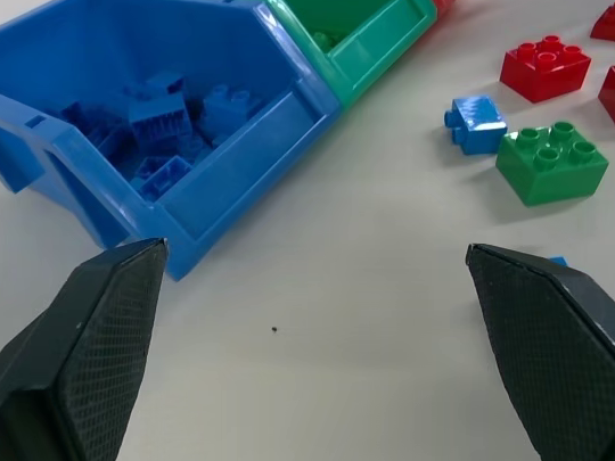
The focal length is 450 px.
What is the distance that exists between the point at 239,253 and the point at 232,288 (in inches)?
0.79

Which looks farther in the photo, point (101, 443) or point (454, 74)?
point (454, 74)

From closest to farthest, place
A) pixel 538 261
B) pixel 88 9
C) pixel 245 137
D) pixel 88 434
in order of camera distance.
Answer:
pixel 88 434 → pixel 538 261 → pixel 245 137 → pixel 88 9

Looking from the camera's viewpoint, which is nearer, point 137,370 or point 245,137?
point 137,370

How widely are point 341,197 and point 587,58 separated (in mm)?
164

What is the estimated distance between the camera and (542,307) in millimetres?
76

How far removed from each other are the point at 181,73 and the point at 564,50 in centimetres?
22.1

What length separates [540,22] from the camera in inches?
13.05

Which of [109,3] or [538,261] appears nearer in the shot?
[538,261]

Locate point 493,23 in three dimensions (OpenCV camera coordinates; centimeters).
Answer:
(13.8, -15.5, 33.8)

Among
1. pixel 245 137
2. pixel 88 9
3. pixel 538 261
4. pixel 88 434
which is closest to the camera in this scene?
pixel 88 434

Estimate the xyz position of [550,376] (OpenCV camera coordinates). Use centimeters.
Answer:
(3.9, 2.4, 7.4)

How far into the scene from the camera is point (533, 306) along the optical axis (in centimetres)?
7.9

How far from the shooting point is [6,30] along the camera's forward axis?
23.0 cm

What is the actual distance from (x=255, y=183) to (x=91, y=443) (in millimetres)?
141

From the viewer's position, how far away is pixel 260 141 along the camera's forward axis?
19.8 centimetres

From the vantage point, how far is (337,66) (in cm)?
23.4

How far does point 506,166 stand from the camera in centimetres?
22.4

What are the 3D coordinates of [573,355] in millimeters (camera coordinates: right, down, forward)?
(40, 19, 69)

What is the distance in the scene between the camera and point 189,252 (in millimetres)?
173

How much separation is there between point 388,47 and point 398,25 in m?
0.019

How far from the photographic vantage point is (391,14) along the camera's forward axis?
0.882 ft

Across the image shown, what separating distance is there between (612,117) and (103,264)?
27.1 centimetres
